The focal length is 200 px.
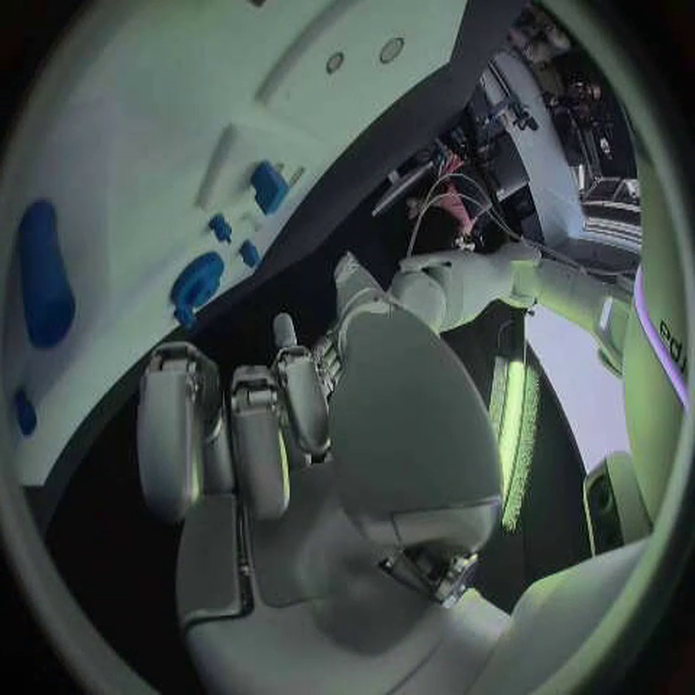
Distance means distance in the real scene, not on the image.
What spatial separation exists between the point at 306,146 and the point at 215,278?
0.433 feet

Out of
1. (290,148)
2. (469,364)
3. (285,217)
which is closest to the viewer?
(290,148)

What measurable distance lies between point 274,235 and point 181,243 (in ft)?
0.56

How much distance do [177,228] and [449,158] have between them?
1.43m

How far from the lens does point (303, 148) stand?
127 millimetres

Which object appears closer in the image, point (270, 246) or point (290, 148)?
point (290, 148)

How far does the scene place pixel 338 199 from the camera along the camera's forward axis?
13.80 inches

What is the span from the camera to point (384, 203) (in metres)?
1.31

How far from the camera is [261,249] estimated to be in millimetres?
267

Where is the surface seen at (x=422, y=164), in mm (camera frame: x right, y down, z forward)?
(549, -1020, 1074)

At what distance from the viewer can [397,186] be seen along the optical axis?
1.18 m

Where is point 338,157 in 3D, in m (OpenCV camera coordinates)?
(-0.005, -0.179, 0.189)

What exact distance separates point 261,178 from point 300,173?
0.06m

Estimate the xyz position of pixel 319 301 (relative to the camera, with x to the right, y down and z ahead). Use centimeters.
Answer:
(-13.2, -21.0, 109.9)

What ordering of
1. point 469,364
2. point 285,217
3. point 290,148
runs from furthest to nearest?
point 469,364 > point 285,217 > point 290,148

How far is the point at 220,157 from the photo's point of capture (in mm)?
78

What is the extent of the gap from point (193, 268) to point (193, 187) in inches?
3.11

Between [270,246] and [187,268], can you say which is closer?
[187,268]

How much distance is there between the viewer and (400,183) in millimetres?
1163

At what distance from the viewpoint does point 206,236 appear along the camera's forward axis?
130mm

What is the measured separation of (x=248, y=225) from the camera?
0.18 metres

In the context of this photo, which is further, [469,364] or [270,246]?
[469,364]
